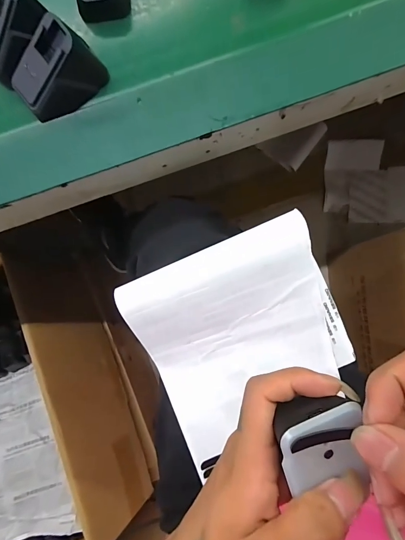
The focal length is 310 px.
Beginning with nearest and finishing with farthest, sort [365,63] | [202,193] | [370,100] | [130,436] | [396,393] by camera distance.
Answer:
[396,393] → [365,63] → [370,100] → [130,436] → [202,193]

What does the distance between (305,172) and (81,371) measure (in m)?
0.84

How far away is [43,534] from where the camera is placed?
559mm

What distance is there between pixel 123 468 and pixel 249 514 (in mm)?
571

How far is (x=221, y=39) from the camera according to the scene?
266mm

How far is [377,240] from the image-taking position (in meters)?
0.66

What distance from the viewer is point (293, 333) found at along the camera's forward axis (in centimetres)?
28.9

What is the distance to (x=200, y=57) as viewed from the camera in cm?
26.5

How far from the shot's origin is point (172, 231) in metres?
0.31

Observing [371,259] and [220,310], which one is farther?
[371,259]

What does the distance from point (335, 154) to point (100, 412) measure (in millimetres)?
958

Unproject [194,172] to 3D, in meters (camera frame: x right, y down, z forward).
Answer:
(-0.023, -0.291, 0.943)

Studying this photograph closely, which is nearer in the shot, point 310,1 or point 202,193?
point 310,1

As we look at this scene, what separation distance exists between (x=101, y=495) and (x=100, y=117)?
2.039ft

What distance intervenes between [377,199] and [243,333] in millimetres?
883

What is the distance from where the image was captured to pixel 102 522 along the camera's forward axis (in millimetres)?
525

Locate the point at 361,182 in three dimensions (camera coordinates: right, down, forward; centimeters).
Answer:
(49.5, -26.9, 96.5)

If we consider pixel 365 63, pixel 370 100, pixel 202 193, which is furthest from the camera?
pixel 202 193

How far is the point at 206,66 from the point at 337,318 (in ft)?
0.82

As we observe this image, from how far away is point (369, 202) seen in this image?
3.159ft

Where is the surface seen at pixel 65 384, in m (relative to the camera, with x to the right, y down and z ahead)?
(-0.262, 0.221, 0.580)

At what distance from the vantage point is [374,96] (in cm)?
29.1
